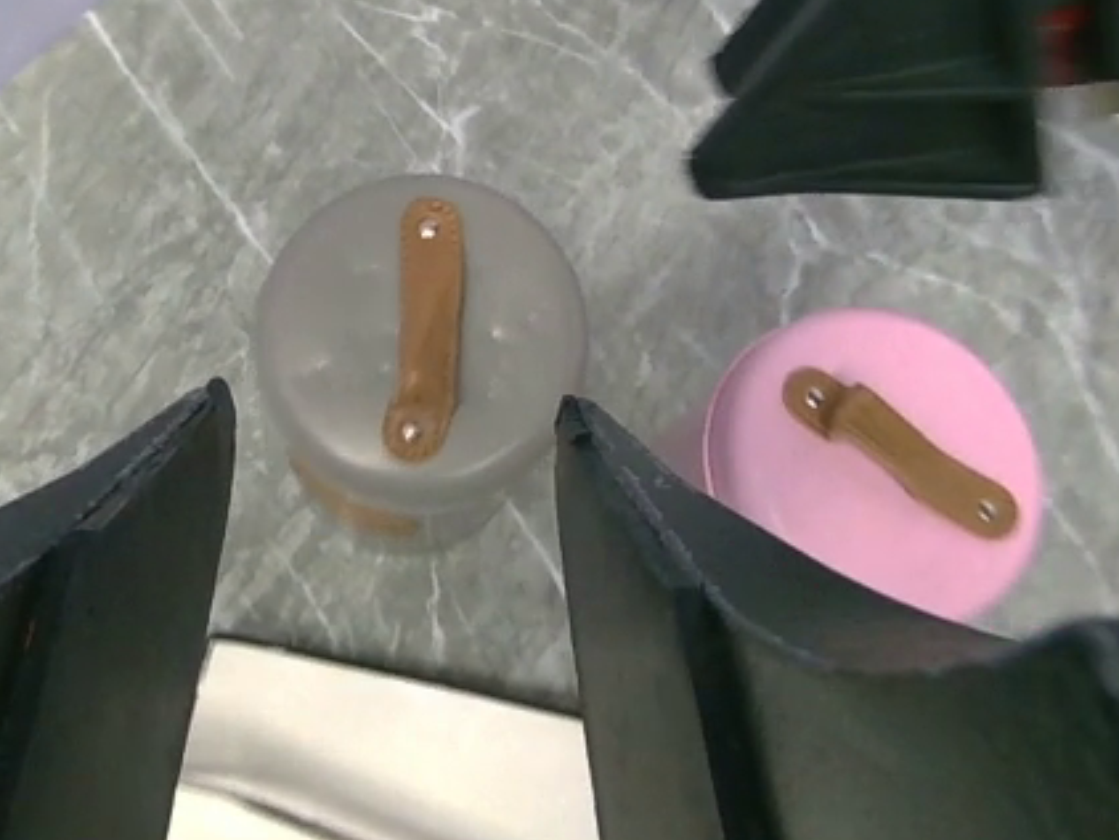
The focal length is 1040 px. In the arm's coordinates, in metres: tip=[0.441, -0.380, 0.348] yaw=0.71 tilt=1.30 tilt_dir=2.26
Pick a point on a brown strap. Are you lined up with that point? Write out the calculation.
Brown strap: at (847, 412)
Going straight down, the gripper lands at: (372, 640)
Gap right in the image ≈ 0.142 m
Gap up in the image ≈ 0.053 m
Image right, in the arm's axes = (cos(yaw), sin(yaw)) = (cos(0.71), sin(0.71)) = (0.758, 0.652)
Image up, in the arm's axes = (-sin(yaw), cos(yaw)) = (-0.652, 0.758)
Move = gap right × image right + gap up × image up = 0.142 × (0.758, 0.652) + 0.053 × (-0.652, 0.758) = (0.073, 0.133) m
New position = tip + move = (0.441, -0.380) + (0.073, 0.133) = (0.514, -0.247) m
Length of the move = √(0.073² + 0.133²) = 0.152 m
Lined up (within 0.02 m)? 0.152 ≥ 0.02, so no
